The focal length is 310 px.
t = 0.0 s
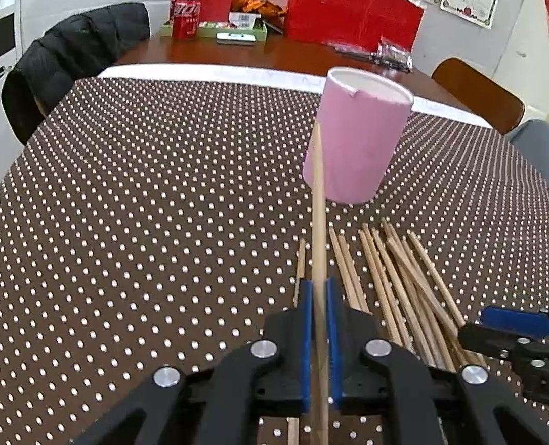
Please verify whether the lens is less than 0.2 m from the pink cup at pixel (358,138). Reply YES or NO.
NO
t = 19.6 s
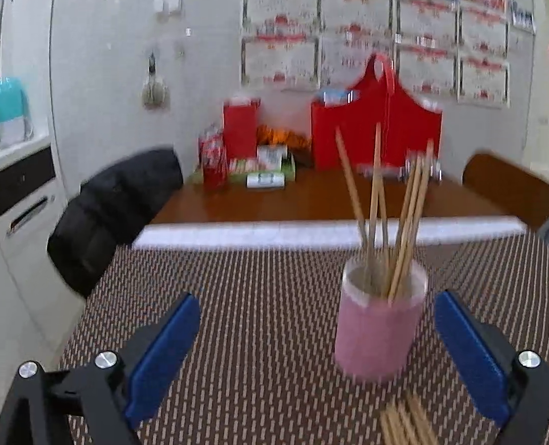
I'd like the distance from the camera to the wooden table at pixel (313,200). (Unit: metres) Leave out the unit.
0.719
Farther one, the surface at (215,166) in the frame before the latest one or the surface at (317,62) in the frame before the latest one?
surface at (317,62) in the frame before the latest one
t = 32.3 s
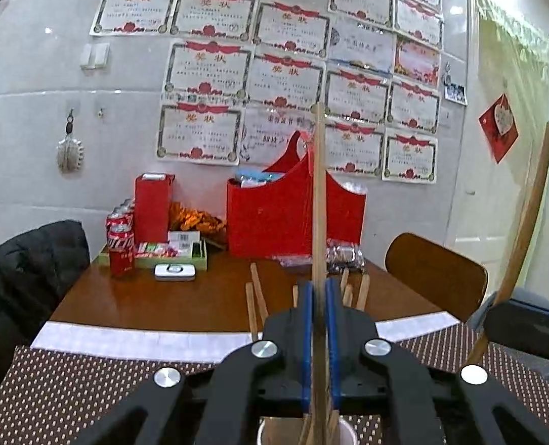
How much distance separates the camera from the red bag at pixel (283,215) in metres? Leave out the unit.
0.881
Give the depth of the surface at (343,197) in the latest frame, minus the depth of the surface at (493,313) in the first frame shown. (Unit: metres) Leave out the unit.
0.731
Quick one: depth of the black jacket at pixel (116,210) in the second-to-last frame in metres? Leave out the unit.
0.643
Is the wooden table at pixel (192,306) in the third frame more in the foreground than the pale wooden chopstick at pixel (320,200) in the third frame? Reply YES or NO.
NO
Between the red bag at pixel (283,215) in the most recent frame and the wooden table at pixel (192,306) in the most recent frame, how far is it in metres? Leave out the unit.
0.391
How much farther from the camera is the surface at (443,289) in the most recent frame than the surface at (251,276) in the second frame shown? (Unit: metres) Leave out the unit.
0.354
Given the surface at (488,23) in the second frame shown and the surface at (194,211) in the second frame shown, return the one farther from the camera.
surface at (488,23) in the second frame shown
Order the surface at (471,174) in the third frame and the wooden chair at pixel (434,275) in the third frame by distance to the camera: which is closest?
wooden chair at pixel (434,275) in the third frame
